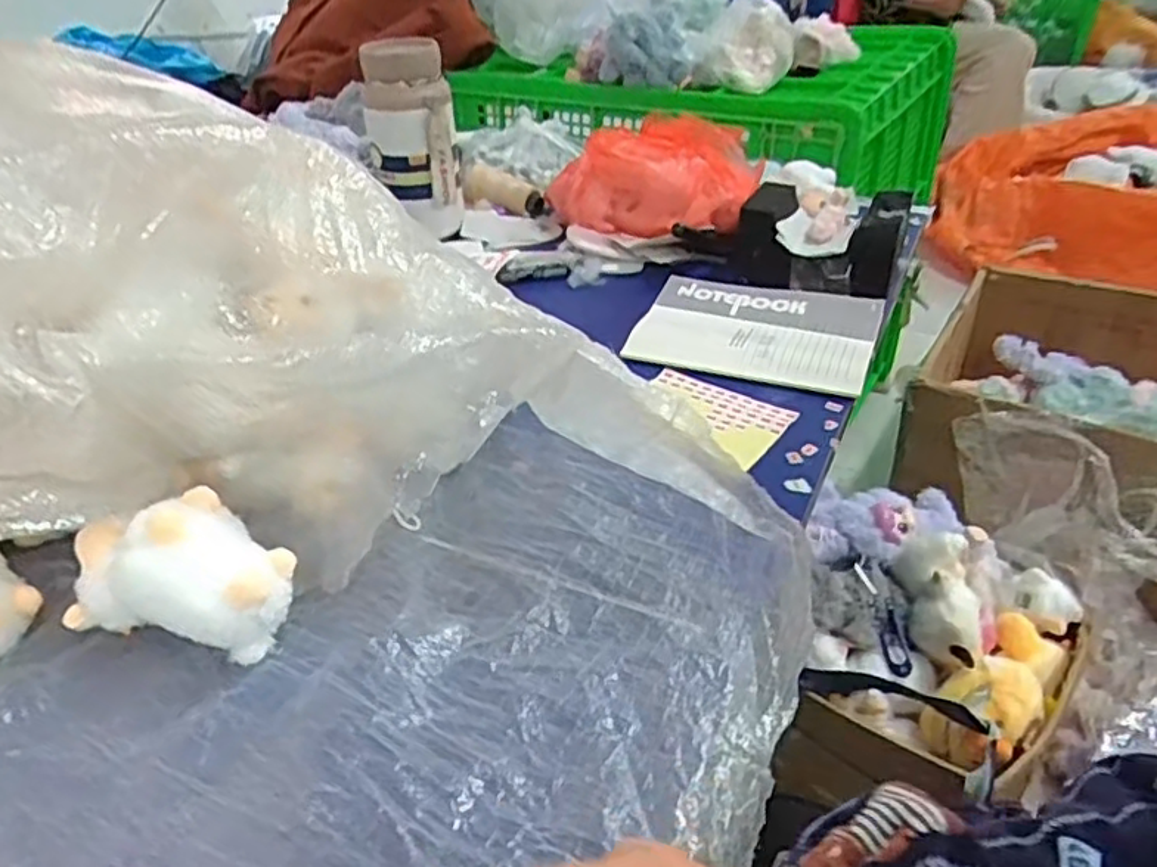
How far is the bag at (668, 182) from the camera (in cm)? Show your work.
Edge pixels: (549, 184), (761, 176)
Real size ≈ 23.5 cm
Size in pixels = √((761 - 549)² + (184 - 176)²) = 212 px
Focal length ≈ 820 px
Depth = focal length · real size / size in pixels = 820 · 23.5 / 212 = 90.9 cm
